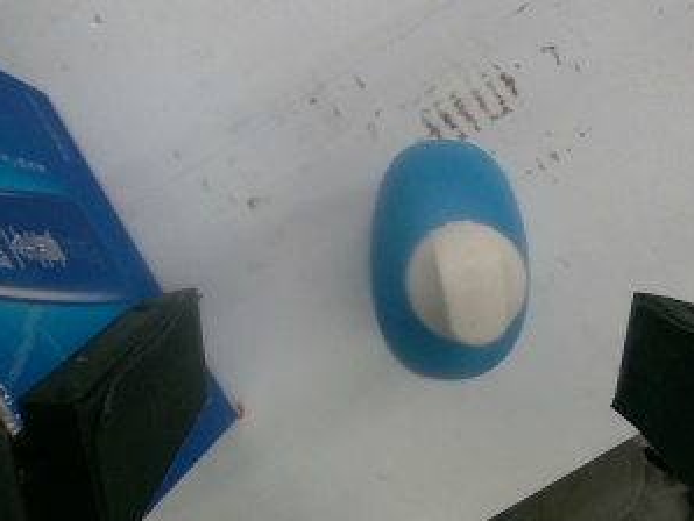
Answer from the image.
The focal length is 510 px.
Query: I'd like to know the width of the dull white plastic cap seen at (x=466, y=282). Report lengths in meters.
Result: 0.032 m
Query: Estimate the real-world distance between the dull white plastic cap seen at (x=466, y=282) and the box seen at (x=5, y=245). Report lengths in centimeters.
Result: 18.8 cm
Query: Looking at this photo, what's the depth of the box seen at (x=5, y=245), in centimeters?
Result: 20.5 cm
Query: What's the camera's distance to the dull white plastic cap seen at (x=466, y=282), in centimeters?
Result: 13.0 cm
